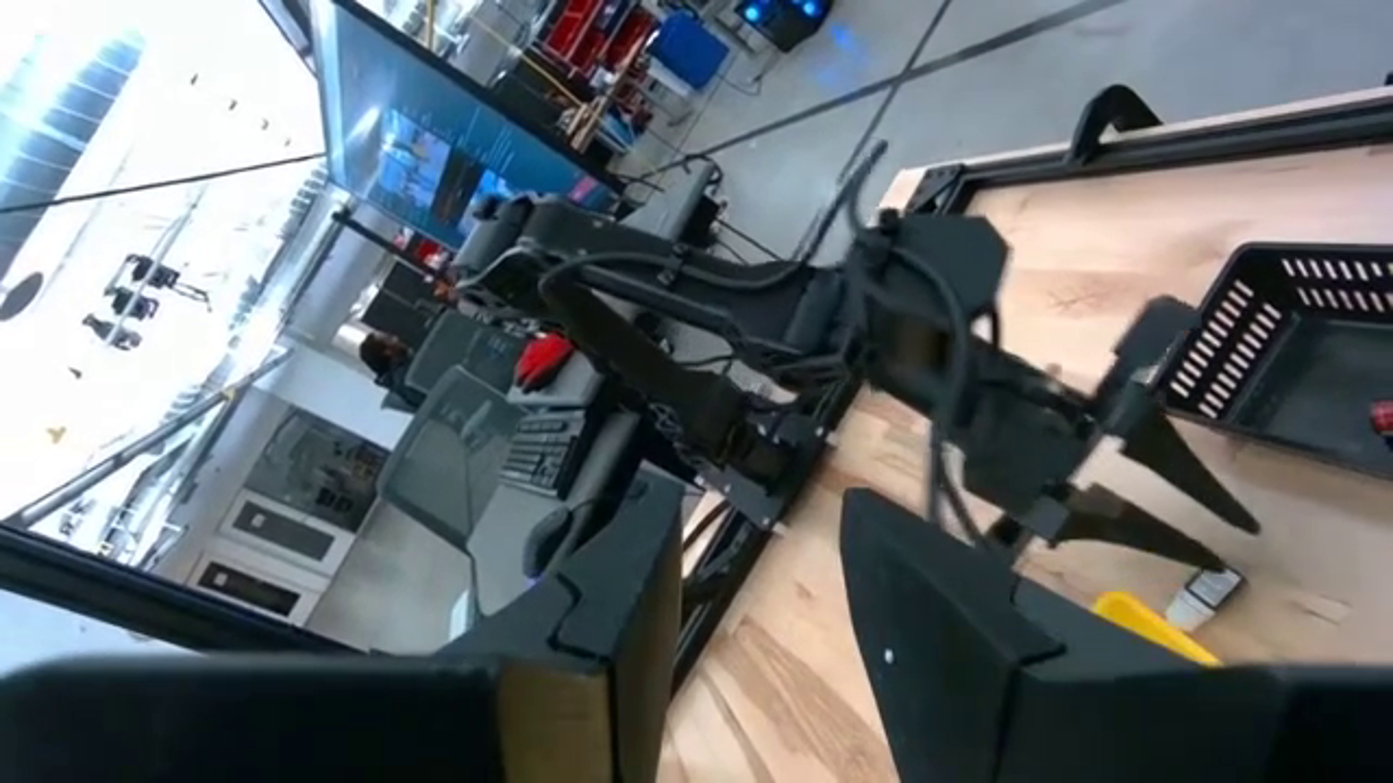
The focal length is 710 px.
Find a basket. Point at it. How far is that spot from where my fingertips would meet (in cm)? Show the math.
Where the fingertips would meet: pixel (765, 514), depth ~ 10.9 cm
Basket: pixel (1274, 373), depth ~ 41.0 cm
Ahead = object depth - fingertip depth = 41.0 - 10.9 = 30.1 cm
Right of the fingertips ~ 32.8 cm
Down from the fingertips ~ -3.1 cm
Total distance = sqrt(ahead**2 + right**2 + down**2) = sqrt(30.1**2 + 32.8**2 + (-3.1)**2) = 44.6 cm
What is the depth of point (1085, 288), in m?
0.563
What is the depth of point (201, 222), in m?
3.708
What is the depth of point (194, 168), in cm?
346.7
